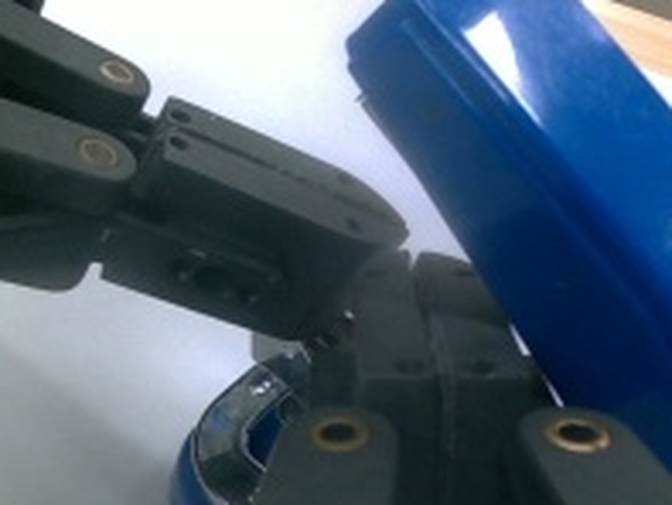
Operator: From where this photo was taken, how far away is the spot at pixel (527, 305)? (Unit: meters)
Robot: Approximately 0.074 meters.
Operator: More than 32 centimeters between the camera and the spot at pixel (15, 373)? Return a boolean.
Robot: false
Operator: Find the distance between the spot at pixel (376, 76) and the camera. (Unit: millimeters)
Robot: Its depth is about 90 millimeters.
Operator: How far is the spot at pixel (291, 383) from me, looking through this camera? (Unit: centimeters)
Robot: It's about 13.5 centimeters away.
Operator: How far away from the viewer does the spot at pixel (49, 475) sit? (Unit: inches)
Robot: About 5.6 inches.
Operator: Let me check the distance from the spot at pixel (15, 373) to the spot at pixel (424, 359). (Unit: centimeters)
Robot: I'd say 12.1 centimeters.
